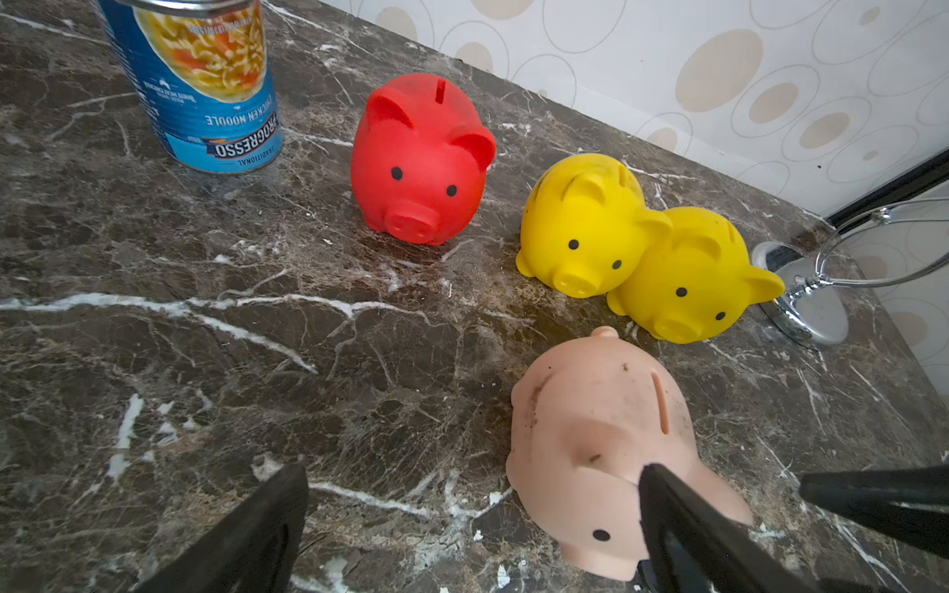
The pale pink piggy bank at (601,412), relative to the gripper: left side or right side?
right
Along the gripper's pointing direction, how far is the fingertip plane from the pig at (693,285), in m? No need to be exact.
around 0.17 metres
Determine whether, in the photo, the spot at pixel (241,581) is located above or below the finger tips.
below
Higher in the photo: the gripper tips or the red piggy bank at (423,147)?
the red piggy bank at (423,147)
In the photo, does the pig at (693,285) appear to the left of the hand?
no
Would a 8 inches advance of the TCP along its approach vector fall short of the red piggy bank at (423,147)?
no
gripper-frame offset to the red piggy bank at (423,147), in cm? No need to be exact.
left 3 centimetres, up 7 centimetres and forward 16 centimetres
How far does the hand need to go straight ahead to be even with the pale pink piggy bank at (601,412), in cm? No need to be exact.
around 6 centimetres
